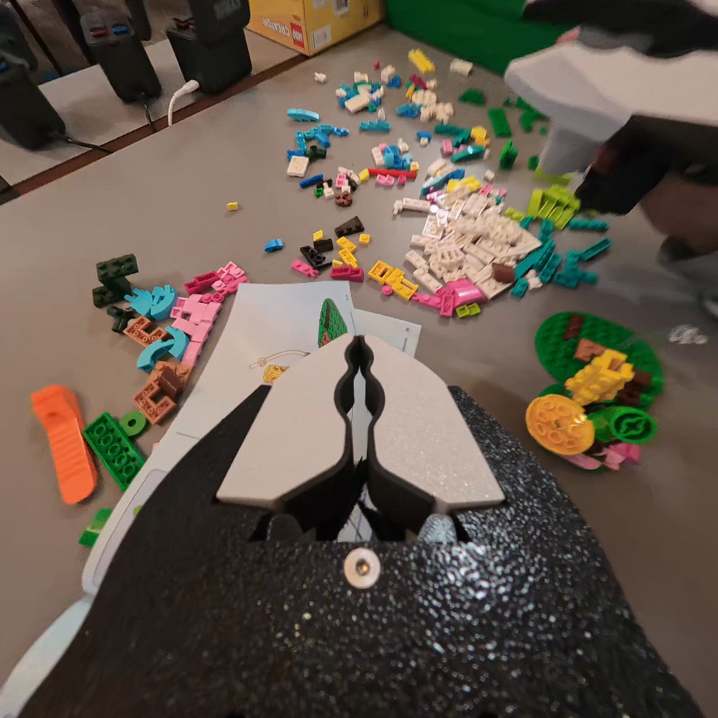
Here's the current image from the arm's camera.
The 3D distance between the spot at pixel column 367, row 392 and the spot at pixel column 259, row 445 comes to four centimetres.
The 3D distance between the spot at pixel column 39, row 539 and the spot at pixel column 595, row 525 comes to twenty-nine centimetres.
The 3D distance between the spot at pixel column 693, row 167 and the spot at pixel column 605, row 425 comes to twelve centimetres.
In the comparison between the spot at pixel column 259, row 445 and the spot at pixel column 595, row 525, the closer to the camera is the spot at pixel column 259, row 445.
